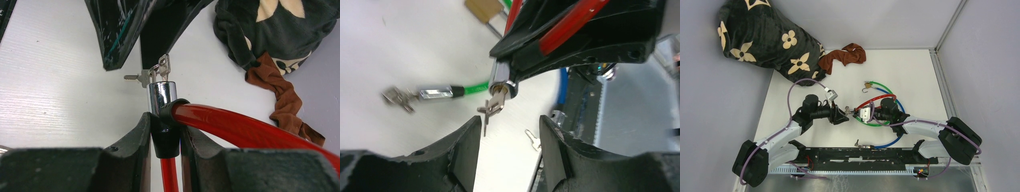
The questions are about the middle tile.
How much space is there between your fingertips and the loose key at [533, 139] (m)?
0.163m

